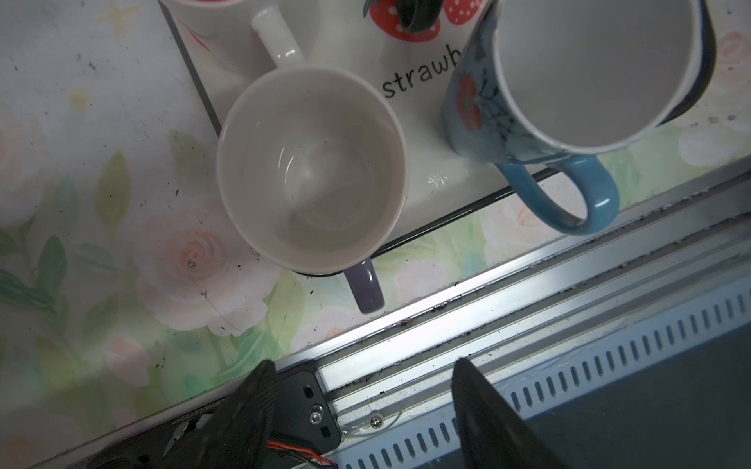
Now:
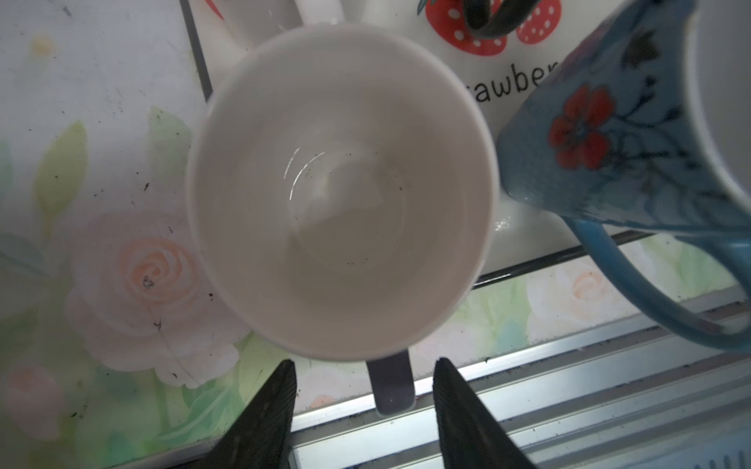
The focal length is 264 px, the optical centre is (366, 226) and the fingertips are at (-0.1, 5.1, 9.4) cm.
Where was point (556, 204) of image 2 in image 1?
[483, 155]
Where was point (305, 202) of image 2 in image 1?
[297, 183]
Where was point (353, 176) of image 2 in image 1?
[331, 158]
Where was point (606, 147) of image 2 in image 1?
[479, 113]
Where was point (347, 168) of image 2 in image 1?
[325, 152]
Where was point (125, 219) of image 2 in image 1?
[166, 219]
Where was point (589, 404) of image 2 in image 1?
[542, 307]
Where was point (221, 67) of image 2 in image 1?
[217, 90]
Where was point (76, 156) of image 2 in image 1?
[122, 178]
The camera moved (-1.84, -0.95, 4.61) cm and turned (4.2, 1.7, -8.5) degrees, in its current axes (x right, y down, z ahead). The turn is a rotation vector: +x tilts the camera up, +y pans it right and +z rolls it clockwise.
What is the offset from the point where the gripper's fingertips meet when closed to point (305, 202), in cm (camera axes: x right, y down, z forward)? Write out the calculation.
Same point in image 1: (297, 183)
Lens distortion: small
Without the rotation = (297, 183) rotated by (-4.2, -1.7, 8.5) degrees = (295, 192)
Disparity in x = 295 - 305 = -10 px
Pixels from centre = 295 - 366 = -71 px
Depth = (focal length * move right - pixels from centre * move ahead) / disparity = (264 * (-1.84) - (-71) * 4.61) / (-10) = (-485.76 - (-327.31)) / (-10) = -158.45 / (-10) = 15.8 cm
Right of the camera = (x - centre x) * depth / focal length = (305 - 366) * 15.8 / 264 = -3.7 cm
Down from the camera = (y - centre y) * depth / focal length = (202 - 226) * 15.8 / 264 = -1.4 cm
From the fingertips = (right, down, depth) - fingertips = (-3.7, -1.4, 15.8) - (-0.1, 5.1, 9.4) = (-3.6, -6.5, 6.4) cm
Is that point where the fingertips would close? no
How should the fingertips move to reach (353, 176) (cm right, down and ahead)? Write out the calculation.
Same point in image 1: (331, 158)
Lens distortion: small, but non-square pixels can throw off triangulation
Depth by eye: about 15.3 cm
Right of the camera: about -0.8 cm
Down from the camera: about -2.7 cm
From the fingertips = (right, down, depth) - fingertips = (-0.8, -2.7, 15.3) - (-0.1, 5.1, 9.4) = (-0.7, -7.8, 5.9) cm
Is that point where the fingertips would close? no
